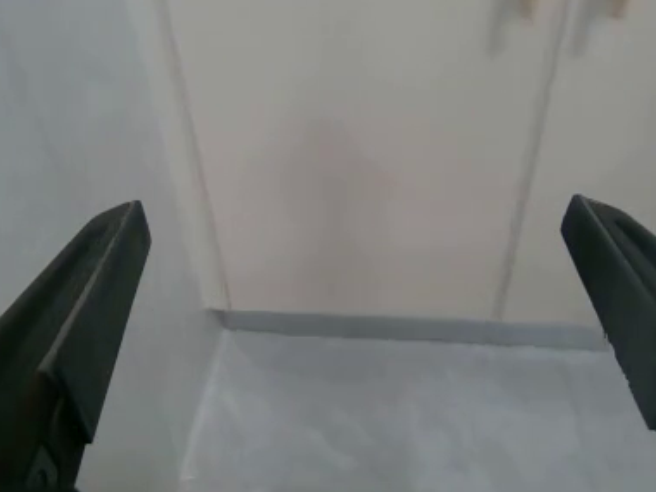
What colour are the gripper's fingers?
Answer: Black or dark grey
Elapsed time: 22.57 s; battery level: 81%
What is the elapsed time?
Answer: 22.57 s
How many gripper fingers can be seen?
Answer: Two gripper fingers can be seen.
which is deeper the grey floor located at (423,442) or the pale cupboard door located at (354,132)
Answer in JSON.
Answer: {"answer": "grey floor"}
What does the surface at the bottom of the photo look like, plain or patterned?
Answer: It is mostly plain, with faint cloudy patches.
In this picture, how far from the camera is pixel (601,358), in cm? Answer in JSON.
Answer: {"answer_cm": 88.8}
